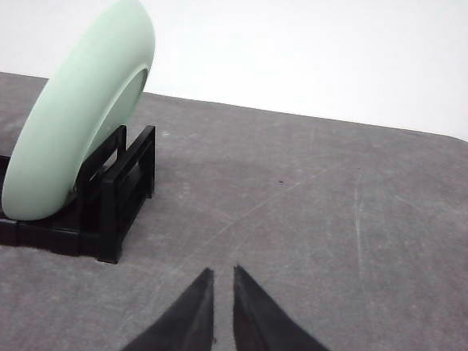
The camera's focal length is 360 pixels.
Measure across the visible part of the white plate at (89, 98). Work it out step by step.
Real size ≈ 17.4 cm
Edge pixels: (5, 212), (149, 19)
Size in pixels = √((149 - 5)² + (212 - 19)²) = 241 px
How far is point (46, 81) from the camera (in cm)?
69.0
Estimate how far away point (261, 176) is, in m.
0.469
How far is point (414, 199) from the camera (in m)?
0.463
